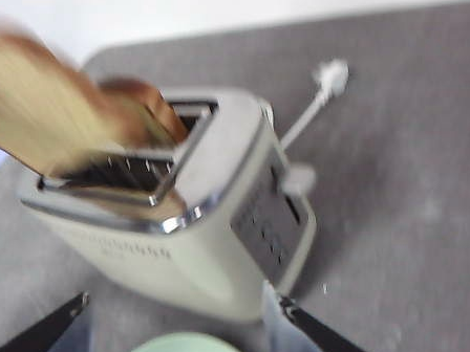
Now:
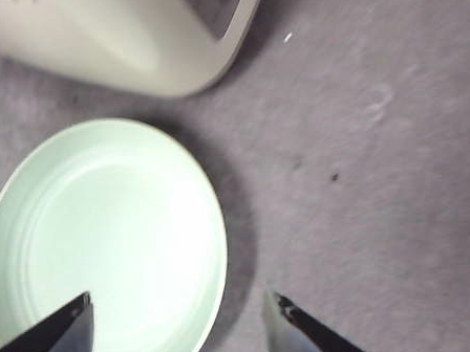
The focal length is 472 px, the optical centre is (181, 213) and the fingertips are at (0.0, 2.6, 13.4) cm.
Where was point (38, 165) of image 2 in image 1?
out of view
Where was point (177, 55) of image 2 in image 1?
[247, 294]
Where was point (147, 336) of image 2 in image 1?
out of view
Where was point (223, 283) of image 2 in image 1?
out of view
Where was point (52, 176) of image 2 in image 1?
out of view
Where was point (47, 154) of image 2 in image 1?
out of view
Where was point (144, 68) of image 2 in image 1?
[223, 301]
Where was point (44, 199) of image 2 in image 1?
out of view
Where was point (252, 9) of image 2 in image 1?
[299, 269]
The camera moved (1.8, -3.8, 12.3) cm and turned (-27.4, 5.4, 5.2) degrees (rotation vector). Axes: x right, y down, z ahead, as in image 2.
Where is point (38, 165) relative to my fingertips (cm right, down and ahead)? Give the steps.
Match in image 1: out of view, so can't triangulate
Estimated depth ~ 36.6 cm
Right of the camera = (x - centre x) * depth / focal length = (38 - 181) * 36.6 / 472 = -11.1 cm
Down from the camera = (y - centre y) * depth / focal length = (165 - 213) * 36.6 / 472 = -3.7 cm
From the fingertips = (right, down, depth) - fingertips = (-11.1, -3.7, 36.6) - (0.0, 2.6, 13.4) = (-11.1, -6.3, 23.2) cm
Between the fingers? no
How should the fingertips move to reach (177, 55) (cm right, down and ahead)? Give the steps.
Match in image 1: (247, 294)
Lens distortion: small, but the parallax is too slight for a reliable depth
Estimated depth ~ 27.6 cm
Right of the camera = (x - centre x) * depth / focal length = (177 - 181) * 27.6 / 472 = -0.2 cm
Down from the camera = (y - centre y) * depth / focal length = (55 - 213) * 27.6 / 472 = -9.2 cm
From the fingertips = (right, down, depth) - fingertips = (-0.2, -9.2, 27.6) - (0.0, 2.6, 13.4) = (-0.2, -11.8, 14.2) cm
Between the fingers? no
